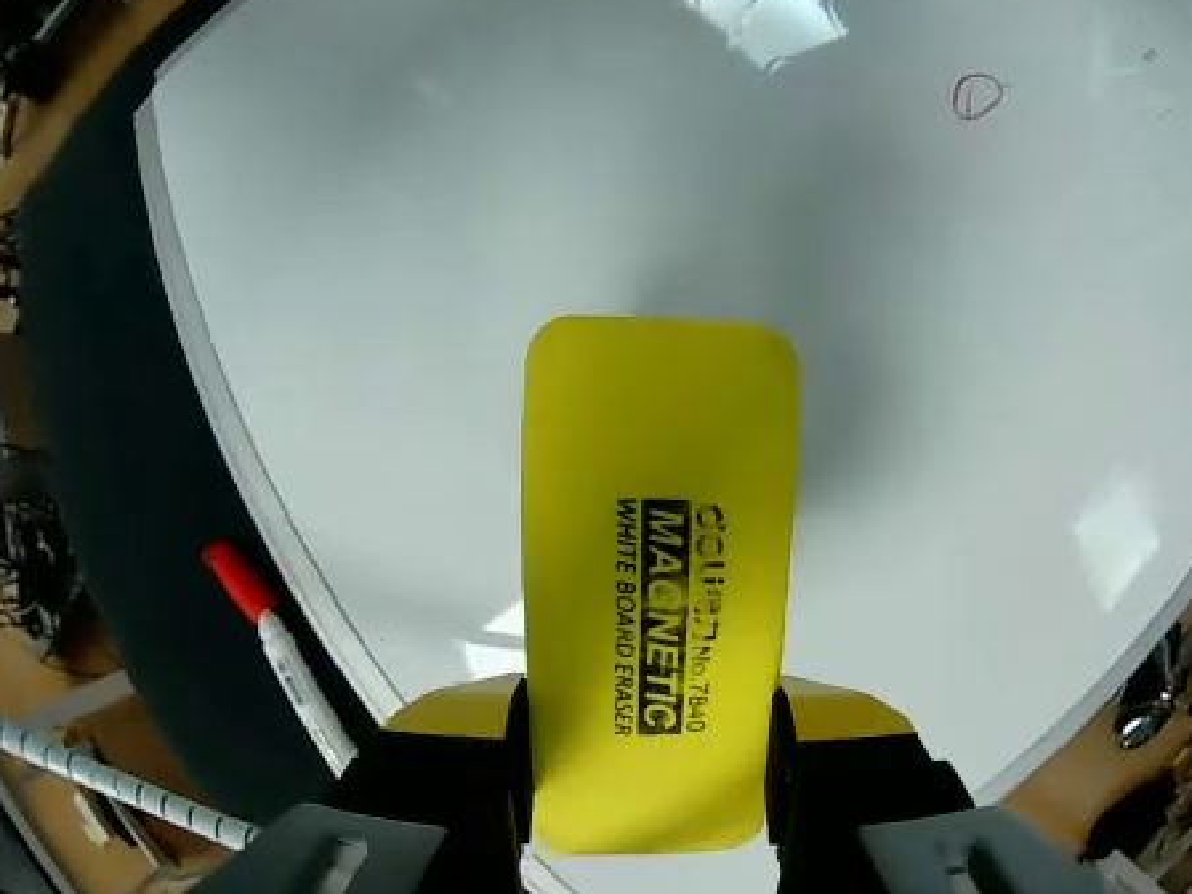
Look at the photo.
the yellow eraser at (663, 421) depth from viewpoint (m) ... 0.091
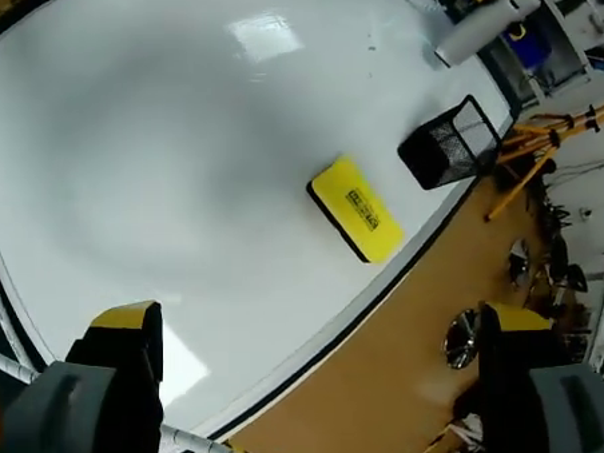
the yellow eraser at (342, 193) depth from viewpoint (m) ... 0.274
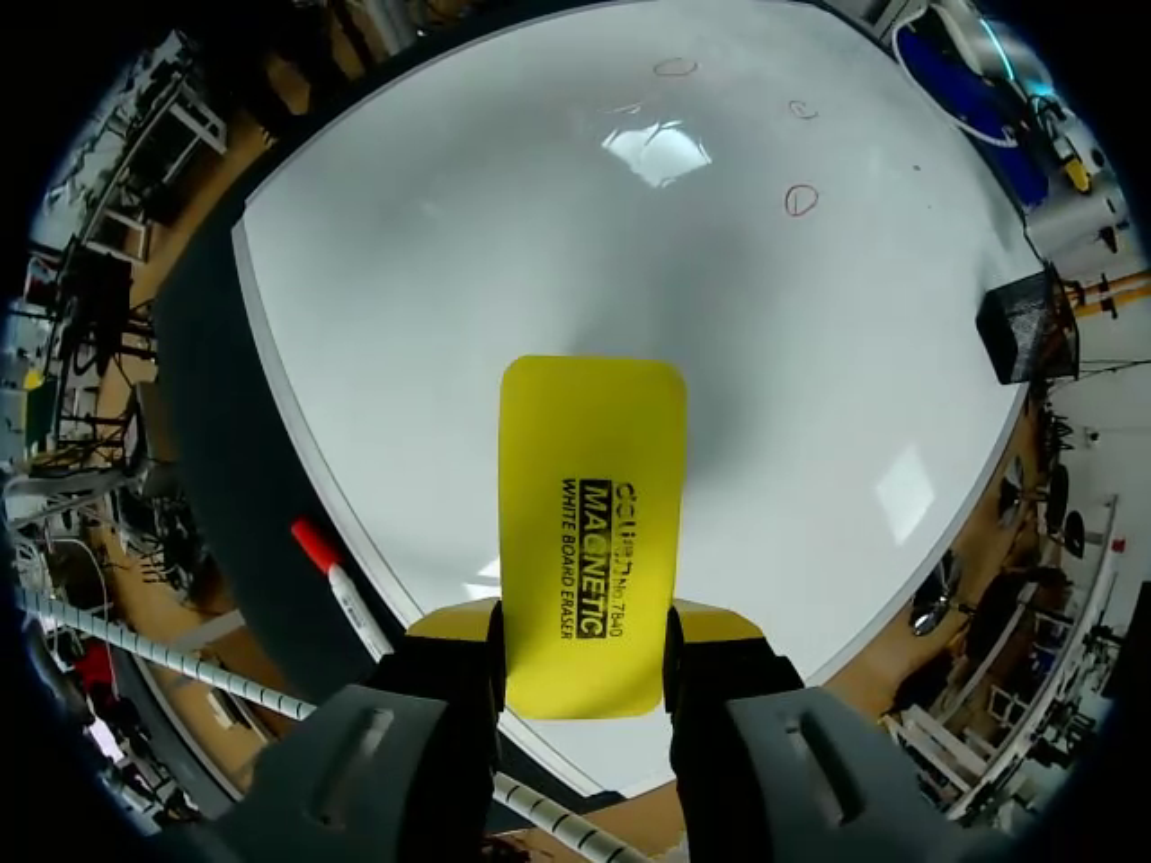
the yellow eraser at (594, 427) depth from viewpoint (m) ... 0.091
